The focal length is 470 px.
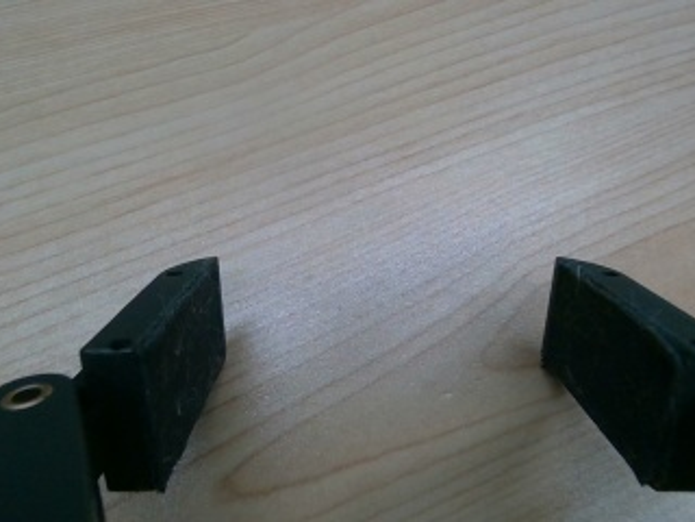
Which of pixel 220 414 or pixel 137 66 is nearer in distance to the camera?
pixel 220 414

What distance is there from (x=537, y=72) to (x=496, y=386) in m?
0.10

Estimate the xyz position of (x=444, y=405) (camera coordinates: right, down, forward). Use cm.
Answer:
(2.1, 3.1, 10.1)

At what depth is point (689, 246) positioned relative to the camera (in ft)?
0.40

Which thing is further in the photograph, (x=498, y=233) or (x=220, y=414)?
(x=498, y=233)

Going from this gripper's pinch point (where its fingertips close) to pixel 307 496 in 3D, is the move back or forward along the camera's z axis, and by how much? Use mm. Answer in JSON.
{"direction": "back", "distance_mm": 21}

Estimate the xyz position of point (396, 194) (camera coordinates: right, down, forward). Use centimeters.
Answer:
(1.3, -1.8, 12.8)

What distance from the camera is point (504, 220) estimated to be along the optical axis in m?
0.12

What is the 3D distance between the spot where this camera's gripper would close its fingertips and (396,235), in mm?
16

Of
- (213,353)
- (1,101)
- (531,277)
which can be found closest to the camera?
(213,353)

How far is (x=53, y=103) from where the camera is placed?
0.14 meters

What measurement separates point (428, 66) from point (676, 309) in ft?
0.36

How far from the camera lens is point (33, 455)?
0.163 feet

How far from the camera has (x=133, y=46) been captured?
0.15 metres

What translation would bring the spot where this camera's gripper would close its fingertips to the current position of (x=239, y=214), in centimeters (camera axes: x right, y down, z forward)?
(-3.6, -1.9, 1.1)

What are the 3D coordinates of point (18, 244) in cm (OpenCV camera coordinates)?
(-8.4, -0.4, 11.7)

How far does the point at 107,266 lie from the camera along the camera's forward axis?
11.5 cm

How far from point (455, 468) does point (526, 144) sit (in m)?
0.09

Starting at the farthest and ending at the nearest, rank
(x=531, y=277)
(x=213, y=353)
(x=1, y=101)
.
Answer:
(x=1, y=101)
(x=531, y=277)
(x=213, y=353)

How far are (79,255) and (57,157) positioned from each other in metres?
0.04

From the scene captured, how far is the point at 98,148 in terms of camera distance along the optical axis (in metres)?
0.13

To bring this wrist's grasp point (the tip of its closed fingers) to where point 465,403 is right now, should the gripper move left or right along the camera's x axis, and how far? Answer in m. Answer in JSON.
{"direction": "right", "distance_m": 0.017}

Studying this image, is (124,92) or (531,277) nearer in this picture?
(531,277)

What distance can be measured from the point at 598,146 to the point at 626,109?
2.0 centimetres

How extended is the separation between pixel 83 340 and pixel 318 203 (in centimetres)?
6.5

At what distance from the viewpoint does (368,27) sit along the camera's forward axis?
16.2 centimetres

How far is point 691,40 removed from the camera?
0.16 m
